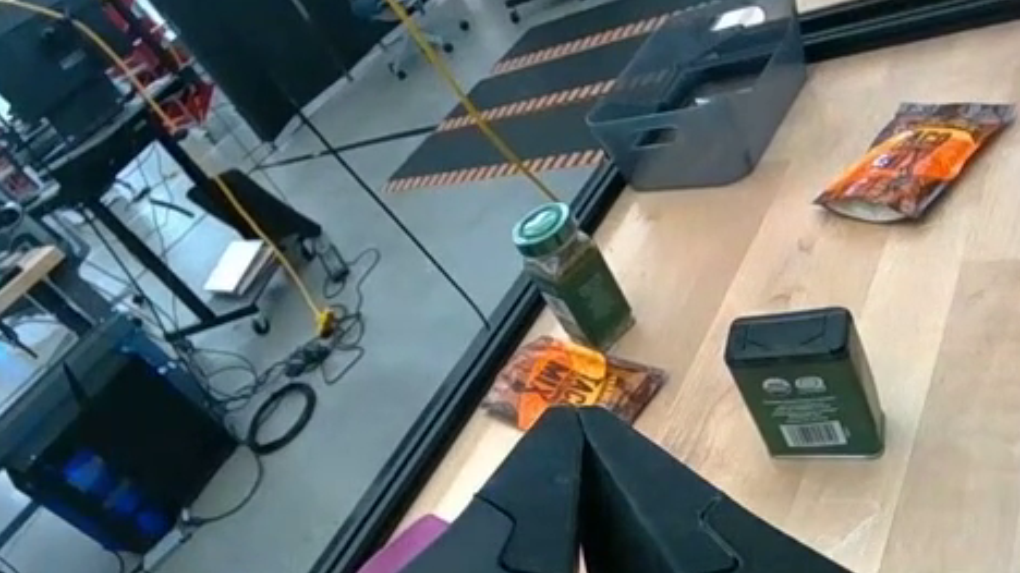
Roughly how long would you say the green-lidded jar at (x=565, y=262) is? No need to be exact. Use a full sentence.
Judging from the image, the green-lidded jar at (x=565, y=262) is about 0.11 m long.

